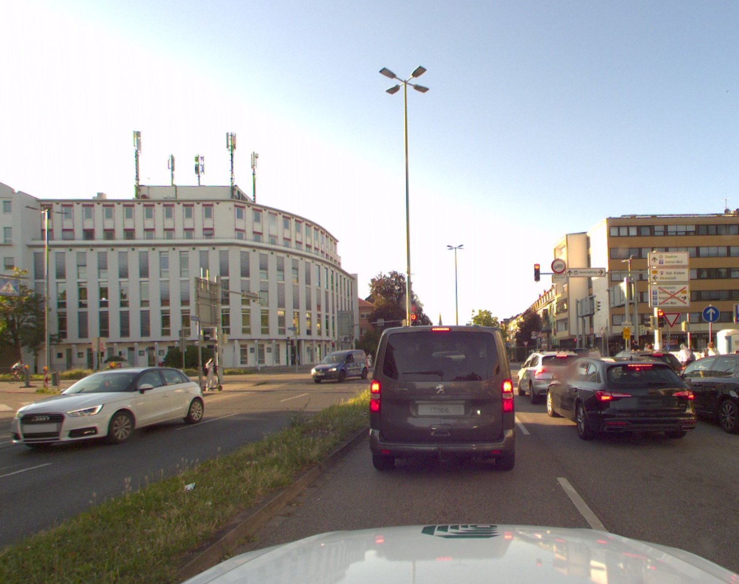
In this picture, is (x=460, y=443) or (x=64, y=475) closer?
(x=460, y=443)

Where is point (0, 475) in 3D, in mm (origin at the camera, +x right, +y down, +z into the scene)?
(-5011, 2569, 7200)

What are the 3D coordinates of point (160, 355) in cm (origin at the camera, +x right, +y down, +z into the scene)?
(-2539, 821, 6330)

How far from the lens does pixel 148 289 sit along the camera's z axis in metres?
63.1

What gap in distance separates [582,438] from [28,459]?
924 cm

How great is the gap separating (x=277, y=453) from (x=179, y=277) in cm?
6048

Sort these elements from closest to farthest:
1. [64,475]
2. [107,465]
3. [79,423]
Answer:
[64,475]
[107,465]
[79,423]

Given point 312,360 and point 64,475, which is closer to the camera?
point 64,475

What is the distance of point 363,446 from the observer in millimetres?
7567

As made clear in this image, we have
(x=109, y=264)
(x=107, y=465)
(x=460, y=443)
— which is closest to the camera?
(x=460, y=443)

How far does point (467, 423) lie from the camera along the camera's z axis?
5314 mm

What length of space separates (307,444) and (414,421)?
164cm

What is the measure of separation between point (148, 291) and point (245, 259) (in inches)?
474

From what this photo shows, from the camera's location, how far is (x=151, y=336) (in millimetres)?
62202

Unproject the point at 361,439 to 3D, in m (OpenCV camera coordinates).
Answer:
(-0.12, 2.58, 8.14)

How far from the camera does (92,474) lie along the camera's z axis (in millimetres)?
6855

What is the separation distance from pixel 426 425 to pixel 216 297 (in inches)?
1020

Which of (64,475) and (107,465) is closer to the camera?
(64,475)

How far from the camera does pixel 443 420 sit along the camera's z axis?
5.28 meters

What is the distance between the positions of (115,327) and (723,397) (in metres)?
66.5

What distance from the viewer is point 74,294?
63809mm

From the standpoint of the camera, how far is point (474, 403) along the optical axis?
5348 millimetres

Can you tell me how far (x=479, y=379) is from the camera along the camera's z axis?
530 cm
